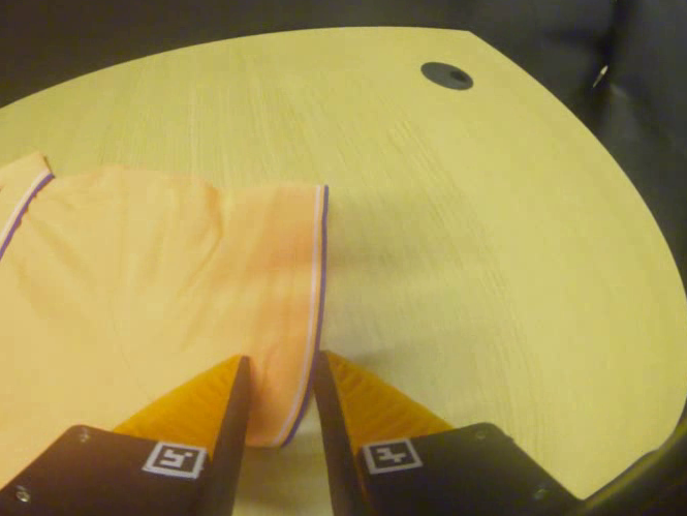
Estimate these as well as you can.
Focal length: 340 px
Q1. Pixel (310,305) and pixel (223,95): distance? (in cm) Tell me briefly.
A1. Somewhere around 20.5 cm.

Q2. Pixel (266,91) and pixel (357,27): distance? (in cm) Tell me briefly.
A2. Somewhere around 20.1 cm.

Q3. Pixel (538,281) and pixel (228,230): distance? (in cm) Tell me briefly.
A3. Somewhere around 17.8 cm.

Q4. Seen from the camera, which is farther off, pixel (538,281) or pixel (488,160)? Tell me briefly.
A4. Pixel (488,160) is more distant.

Q5. what is distance of pixel (223,95) to the camera
(in cm) Tell me briefly.
A5. Approximately 22.6 cm.

